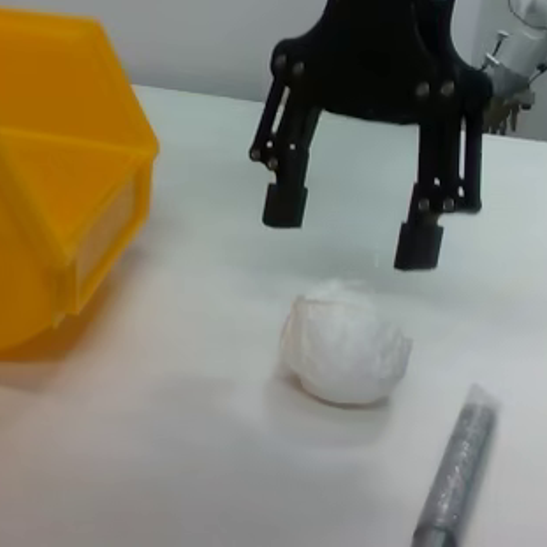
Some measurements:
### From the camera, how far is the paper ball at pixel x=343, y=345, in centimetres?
41.5

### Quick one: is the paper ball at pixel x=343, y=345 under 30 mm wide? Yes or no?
No.

